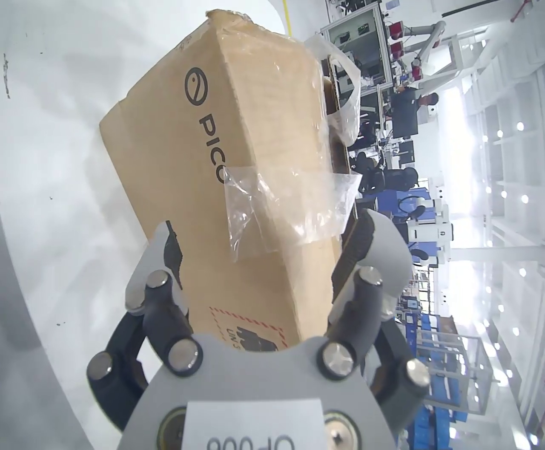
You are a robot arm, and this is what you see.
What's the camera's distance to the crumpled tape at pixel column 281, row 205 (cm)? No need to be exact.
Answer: 13
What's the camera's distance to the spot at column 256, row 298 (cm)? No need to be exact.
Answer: 15
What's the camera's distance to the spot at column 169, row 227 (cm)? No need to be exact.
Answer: 11
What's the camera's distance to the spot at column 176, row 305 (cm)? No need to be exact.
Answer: 7
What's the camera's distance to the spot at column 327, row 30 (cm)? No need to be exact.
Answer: 297
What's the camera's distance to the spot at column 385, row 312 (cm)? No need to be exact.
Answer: 7
